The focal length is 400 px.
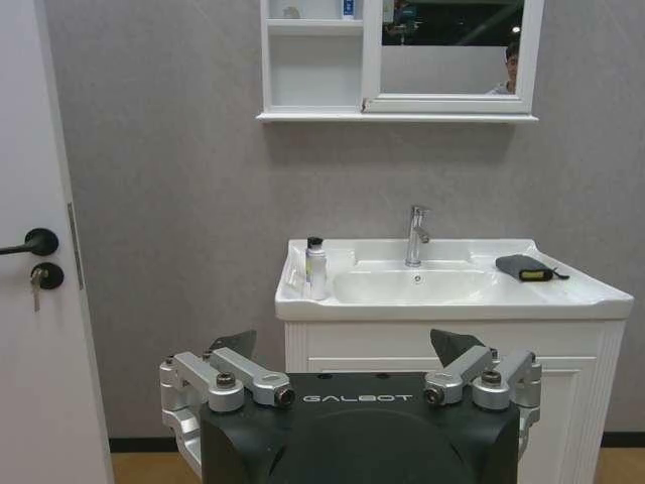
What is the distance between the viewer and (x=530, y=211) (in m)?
1.29

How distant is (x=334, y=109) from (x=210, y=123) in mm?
387

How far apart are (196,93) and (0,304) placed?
2.482 feet

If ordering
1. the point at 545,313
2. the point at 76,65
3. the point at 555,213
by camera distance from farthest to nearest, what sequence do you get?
the point at 555,213, the point at 76,65, the point at 545,313

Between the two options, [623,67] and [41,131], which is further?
[623,67]

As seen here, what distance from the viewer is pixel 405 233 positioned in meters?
1.30

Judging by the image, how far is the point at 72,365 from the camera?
77.8 cm

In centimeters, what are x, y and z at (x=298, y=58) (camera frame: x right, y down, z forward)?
(-7.5, -55.5, 116.3)

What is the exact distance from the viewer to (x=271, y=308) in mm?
1356

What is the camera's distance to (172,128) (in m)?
1.21

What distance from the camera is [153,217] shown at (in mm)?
1273

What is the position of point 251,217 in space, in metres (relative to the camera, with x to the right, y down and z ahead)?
(-0.234, -0.098, 1.276)

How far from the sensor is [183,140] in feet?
3.99

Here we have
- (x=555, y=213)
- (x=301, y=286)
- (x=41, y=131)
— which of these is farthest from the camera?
(x=555, y=213)

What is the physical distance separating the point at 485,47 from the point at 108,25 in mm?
1075

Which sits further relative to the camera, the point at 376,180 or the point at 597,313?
the point at 376,180

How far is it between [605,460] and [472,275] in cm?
91.3

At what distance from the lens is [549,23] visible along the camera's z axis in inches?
45.31

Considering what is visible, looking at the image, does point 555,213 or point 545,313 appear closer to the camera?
point 545,313

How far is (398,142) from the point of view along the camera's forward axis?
4.022 ft

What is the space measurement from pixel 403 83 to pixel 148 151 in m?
0.79

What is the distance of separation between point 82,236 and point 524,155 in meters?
1.43

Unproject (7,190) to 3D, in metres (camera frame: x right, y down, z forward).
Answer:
(-0.559, -0.102, 0.695)
